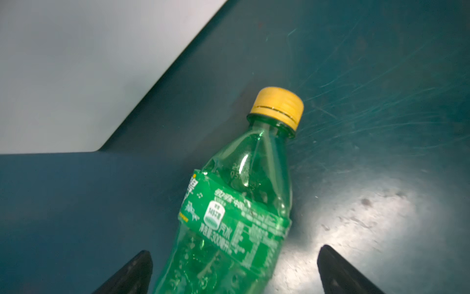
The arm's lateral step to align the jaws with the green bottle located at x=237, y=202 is 0.4cm to the right.
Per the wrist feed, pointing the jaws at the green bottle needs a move up.
